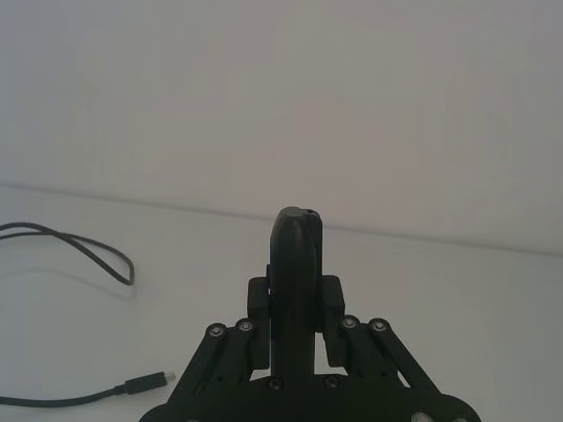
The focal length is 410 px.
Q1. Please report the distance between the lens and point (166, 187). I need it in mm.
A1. It's about 612 millimeters away.

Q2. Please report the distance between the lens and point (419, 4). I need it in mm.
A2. It's about 434 millimeters away.

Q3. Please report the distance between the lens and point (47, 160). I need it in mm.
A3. It's about 638 millimeters away.

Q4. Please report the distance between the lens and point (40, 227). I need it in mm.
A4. It's about 524 millimeters away.

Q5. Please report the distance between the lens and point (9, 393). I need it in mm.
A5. It's about 317 millimeters away.

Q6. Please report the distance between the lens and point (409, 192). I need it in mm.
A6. It's about 522 millimeters away.

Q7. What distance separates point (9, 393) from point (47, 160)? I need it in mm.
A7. Somewhere around 420 millimeters.

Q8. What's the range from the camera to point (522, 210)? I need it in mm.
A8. Looks like 502 millimeters.

